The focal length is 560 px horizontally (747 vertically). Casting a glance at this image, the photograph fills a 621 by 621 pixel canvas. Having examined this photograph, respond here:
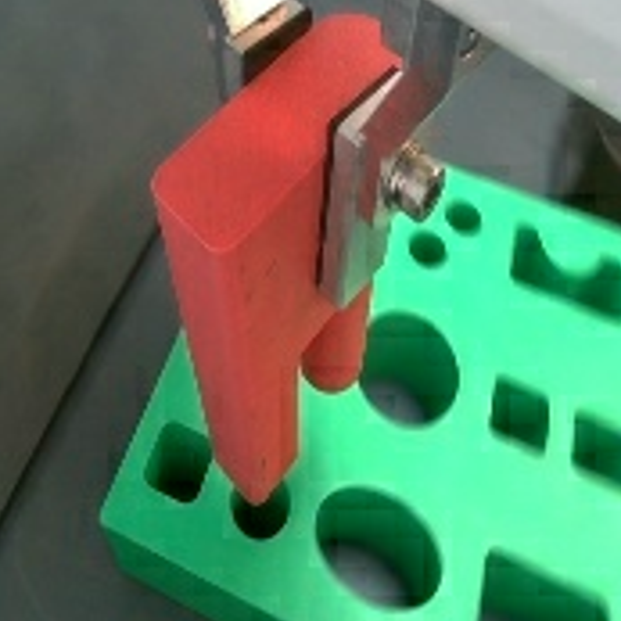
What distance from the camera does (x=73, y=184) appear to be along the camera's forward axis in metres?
0.326

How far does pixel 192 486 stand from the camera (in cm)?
29.0

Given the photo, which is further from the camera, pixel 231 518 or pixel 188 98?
pixel 188 98

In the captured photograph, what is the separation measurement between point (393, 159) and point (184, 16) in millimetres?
346

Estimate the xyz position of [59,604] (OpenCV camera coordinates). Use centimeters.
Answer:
(-12.4, 10.9, 26.3)

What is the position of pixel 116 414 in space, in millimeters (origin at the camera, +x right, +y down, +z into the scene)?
(-111, 45, 314)

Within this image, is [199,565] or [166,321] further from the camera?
[166,321]

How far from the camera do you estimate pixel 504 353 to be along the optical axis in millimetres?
297

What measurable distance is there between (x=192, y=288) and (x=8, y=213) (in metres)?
0.220

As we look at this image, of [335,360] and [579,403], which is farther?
[579,403]

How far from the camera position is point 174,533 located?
0.236 m

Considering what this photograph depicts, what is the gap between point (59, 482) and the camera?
292 millimetres

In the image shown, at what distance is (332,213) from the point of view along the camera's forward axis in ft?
0.414

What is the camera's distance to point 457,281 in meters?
0.316

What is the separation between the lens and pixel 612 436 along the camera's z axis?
0.287 metres

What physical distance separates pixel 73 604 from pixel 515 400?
0.774 feet

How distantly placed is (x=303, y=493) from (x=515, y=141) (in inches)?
12.04

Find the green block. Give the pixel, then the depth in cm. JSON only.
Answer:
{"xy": [558, 561], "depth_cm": 24.8}
